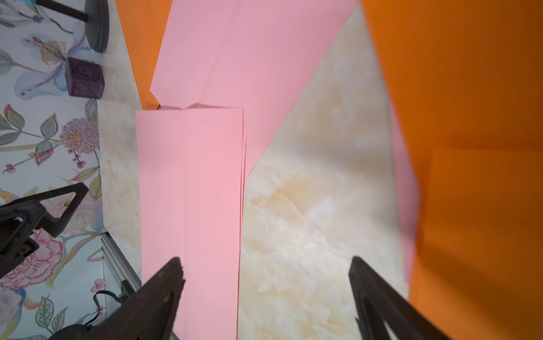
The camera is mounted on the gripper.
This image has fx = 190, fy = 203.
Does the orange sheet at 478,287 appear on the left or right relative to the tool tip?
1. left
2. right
2.

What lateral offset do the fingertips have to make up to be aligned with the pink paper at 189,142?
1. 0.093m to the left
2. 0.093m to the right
1.

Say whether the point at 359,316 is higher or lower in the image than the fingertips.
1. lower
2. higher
1.

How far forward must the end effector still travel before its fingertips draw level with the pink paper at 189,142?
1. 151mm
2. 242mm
1.

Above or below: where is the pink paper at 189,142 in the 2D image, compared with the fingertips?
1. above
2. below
1.

